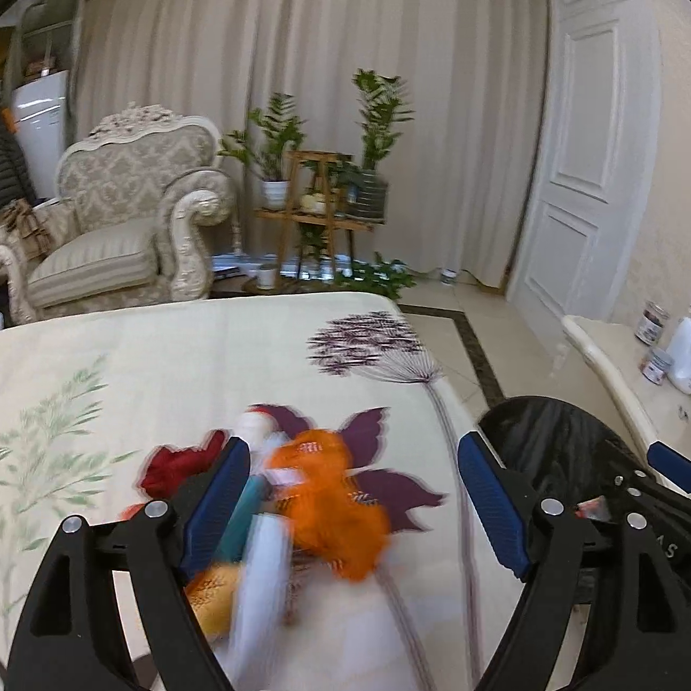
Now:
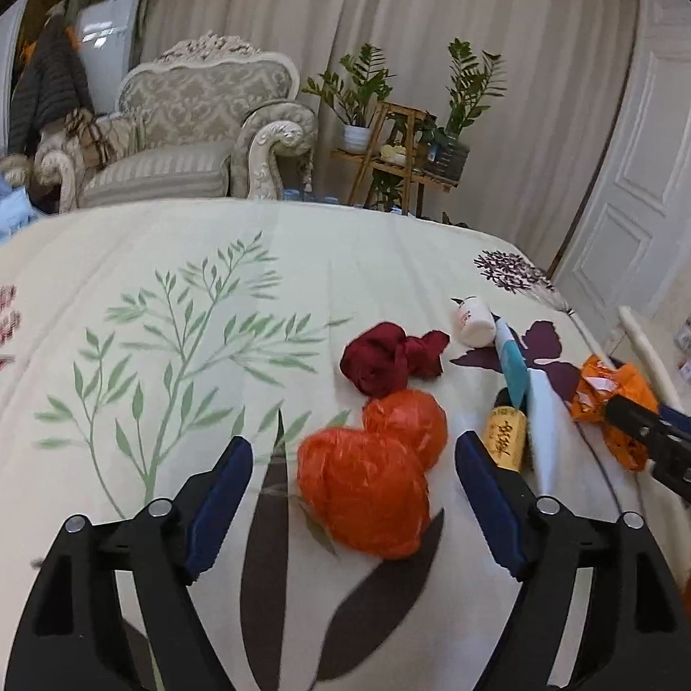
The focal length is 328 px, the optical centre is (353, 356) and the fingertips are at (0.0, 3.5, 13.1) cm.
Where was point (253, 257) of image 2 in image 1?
[87, 387]
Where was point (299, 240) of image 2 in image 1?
[132, 358]
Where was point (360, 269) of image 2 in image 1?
[167, 387]
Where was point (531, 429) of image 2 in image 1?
[238, 588]
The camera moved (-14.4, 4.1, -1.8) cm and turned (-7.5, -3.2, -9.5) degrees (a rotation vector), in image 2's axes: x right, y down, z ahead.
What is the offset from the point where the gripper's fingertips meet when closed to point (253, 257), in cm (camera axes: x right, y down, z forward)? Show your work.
In image 1: (87, 387)
Lens distortion: too large to triangulate
Depth: about 25.0 cm
Right of the camera: about -8.1 cm
Down from the camera: about -8.1 cm
Offset = (right, down, depth) - fingertips = (-8.1, -8.1, 25.0) - (0.0, 3.5, 13.1) = (-8.1, -11.6, 11.9) cm
Between the fingers? no
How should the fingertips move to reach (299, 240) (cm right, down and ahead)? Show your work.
In image 1: (132, 358)
Lens distortion: too large to triangulate
Depth: about 28.4 cm
Right of the camera: about -4.9 cm
Down from the camera: about -10.7 cm
Offset = (right, down, depth) - fingertips = (-4.9, -10.7, 28.4) - (0.0, 3.5, 13.1) = (-4.9, -14.2, 15.3) cm
Between the fingers? no
